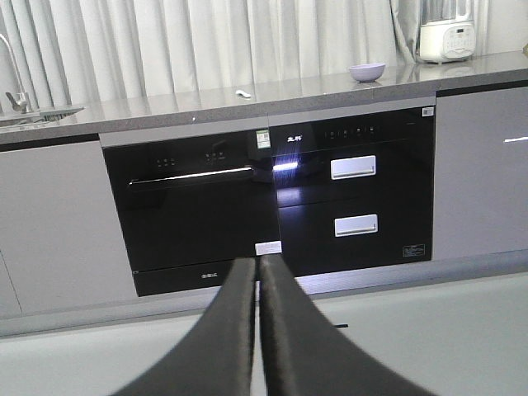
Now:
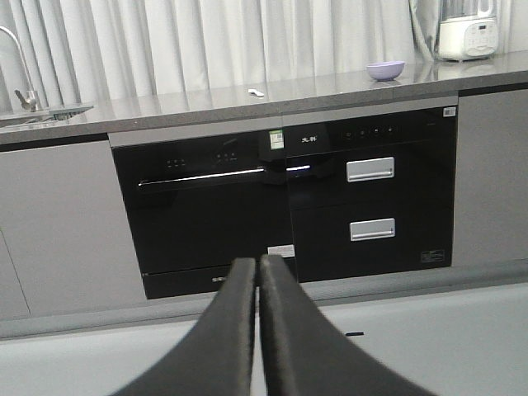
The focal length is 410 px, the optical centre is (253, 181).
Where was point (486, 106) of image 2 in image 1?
[462, 105]
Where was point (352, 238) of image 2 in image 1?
[337, 234]
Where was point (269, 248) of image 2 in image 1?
[256, 245]
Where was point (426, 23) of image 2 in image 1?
[408, 27]
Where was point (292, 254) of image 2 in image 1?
[279, 250]
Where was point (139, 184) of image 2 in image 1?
[130, 183]
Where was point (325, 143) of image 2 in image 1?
[310, 143]
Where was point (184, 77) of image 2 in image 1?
[173, 80]
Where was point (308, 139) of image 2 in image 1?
[294, 138]
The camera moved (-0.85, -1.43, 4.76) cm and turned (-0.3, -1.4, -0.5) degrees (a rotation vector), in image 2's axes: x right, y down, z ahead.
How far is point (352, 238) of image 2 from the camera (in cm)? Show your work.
Same point in image 1: (337, 234)
Lens distortion: small
Without the rotation = (337, 234) rotated by (0.3, 1.4, 0.5) degrees = (347, 233)
Disparity in x = 347 - 352 = -5 px, too small to triangulate
Depth by eye ≈ 153.3 cm
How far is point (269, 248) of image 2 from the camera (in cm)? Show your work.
Same point in image 1: (256, 245)
Lens distortion: small
Without the rotation = (256, 245) rotated by (0.3, 1.4, 0.5) degrees = (265, 243)
Disparity in y = 243 - 248 = -5 px, too small to triangulate
Depth by eye ≈ 153.7 cm
